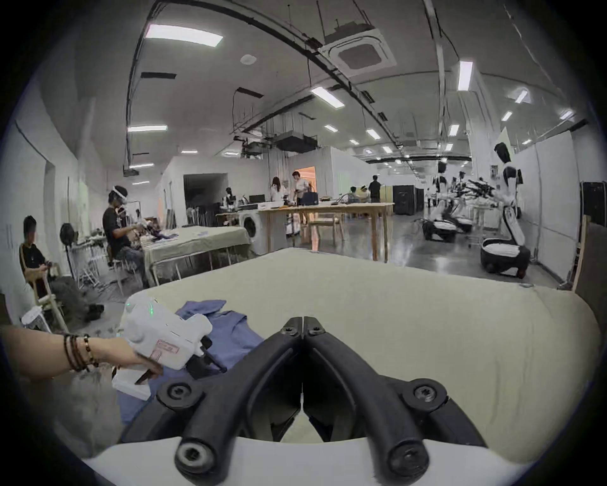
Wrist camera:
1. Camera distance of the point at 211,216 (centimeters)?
Estimated at 634.7 centimeters.
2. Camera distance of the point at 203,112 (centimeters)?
Estimated at 472.4 centimeters.
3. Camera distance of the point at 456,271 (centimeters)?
Estimated at 160.9 centimeters.
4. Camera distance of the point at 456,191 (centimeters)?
Estimated at 244.4 centimeters.
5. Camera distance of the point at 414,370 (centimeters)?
Estimated at 26.4 centimeters.
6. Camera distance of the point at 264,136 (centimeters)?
Estimated at 676.0 centimeters.
